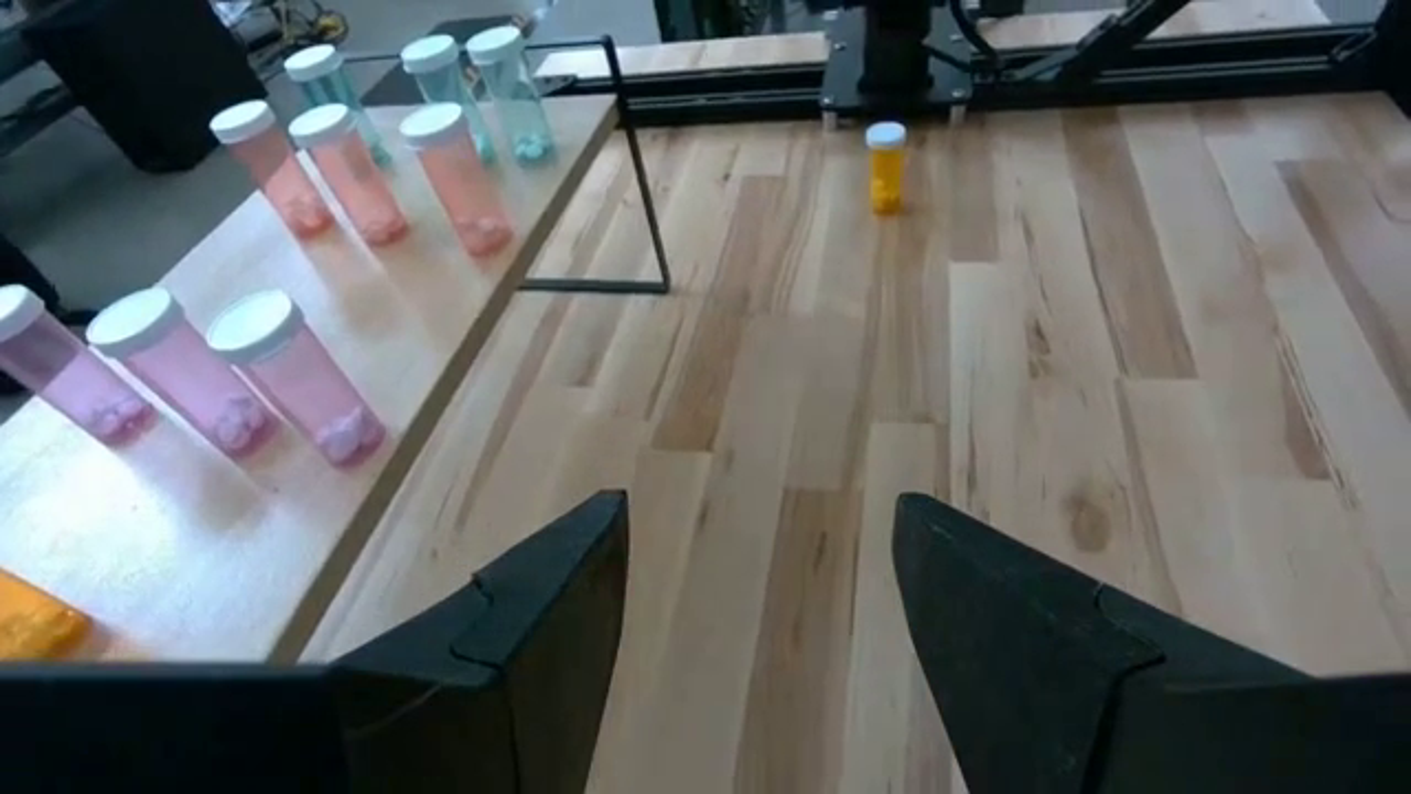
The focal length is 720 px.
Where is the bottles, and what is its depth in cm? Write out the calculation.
Pixel: (289, 376)
Edge pixels: (231, 304), (373, 446)
Span in pixels = sqrt((373 - 231)**2 + (446 - 304)**2) = 201 px
Real span ~ 6.3 cm
Distance = focal length * real span / span in pixels = 720 * 6.3 / 201 = 22.6 cm
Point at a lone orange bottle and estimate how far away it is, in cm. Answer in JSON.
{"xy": [882, 164], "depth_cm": 50.7}
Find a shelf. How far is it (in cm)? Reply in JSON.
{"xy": [133, 530], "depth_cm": 24.1}
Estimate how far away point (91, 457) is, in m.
0.269
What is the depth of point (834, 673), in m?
0.319
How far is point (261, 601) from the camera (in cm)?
21.4
